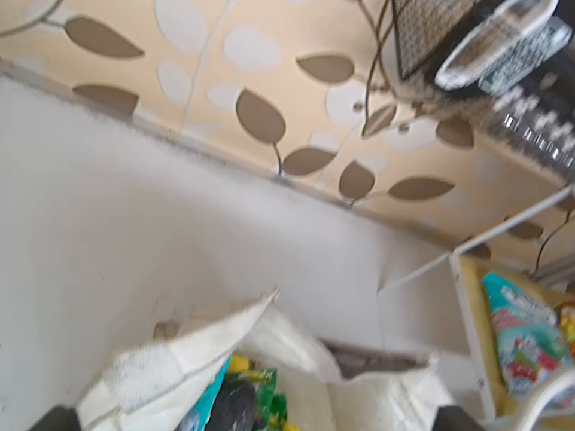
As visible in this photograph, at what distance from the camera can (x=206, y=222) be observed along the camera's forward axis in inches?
23.79

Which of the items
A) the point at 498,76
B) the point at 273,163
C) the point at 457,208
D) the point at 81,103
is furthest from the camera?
the point at 457,208

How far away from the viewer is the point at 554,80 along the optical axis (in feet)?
1.31

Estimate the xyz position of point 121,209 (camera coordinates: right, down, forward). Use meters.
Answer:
(-0.234, -0.008, 0.545)

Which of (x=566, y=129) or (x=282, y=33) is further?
(x=282, y=33)

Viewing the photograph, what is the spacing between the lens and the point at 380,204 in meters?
0.81

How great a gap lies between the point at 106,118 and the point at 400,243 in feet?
1.88

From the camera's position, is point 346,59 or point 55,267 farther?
point 346,59

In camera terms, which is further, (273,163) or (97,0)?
(273,163)

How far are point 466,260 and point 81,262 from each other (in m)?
0.52

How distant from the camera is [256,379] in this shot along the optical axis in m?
0.41

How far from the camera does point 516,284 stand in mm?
592

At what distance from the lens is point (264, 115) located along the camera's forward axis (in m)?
0.65

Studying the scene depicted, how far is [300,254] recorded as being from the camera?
665mm

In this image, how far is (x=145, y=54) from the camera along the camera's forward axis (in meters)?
0.57

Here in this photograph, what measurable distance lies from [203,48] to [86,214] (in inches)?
10.73

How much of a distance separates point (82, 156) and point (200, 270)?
22.9cm

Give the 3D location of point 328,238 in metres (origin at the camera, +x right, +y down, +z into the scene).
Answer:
(0.069, 0.037, 0.713)

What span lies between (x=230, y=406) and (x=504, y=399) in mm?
336

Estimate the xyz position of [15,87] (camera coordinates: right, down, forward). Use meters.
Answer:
(-0.400, -0.176, 0.553)

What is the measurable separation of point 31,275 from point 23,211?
8.2 centimetres

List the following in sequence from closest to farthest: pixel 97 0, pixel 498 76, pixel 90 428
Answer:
pixel 90 428 → pixel 498 76 → pixel 97 0

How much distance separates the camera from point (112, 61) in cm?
58.4
